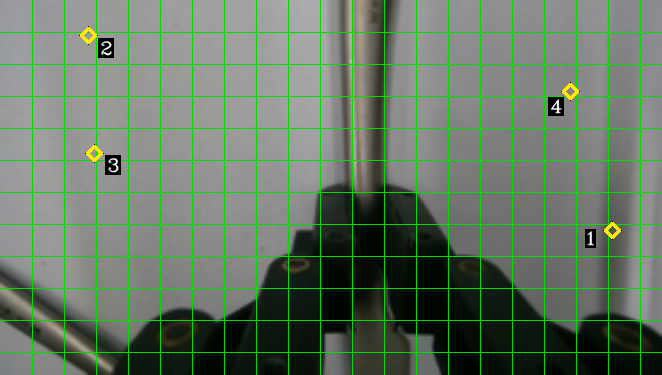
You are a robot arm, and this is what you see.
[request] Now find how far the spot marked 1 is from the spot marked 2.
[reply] 17.3 centimetres
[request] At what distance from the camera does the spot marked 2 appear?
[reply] 9.8 centimetres
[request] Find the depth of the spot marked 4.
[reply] 10.3 centimetres
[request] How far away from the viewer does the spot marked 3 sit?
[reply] 10.3 centimetres
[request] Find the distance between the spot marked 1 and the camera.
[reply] 10.9 centimetres
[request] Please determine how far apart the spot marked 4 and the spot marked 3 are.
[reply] 14.7 centimetres
